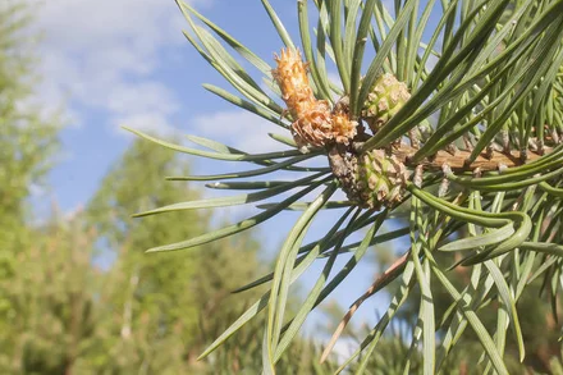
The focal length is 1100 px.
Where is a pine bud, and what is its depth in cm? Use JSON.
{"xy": [309, 105], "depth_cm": 22.7}
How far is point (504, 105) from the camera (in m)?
0.235
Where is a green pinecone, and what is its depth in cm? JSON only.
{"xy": [384, 101], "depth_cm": 22.9}
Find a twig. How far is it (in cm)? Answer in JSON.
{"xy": [365, 297], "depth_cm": 24.2}
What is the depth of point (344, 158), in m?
0.231
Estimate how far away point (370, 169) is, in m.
0.229
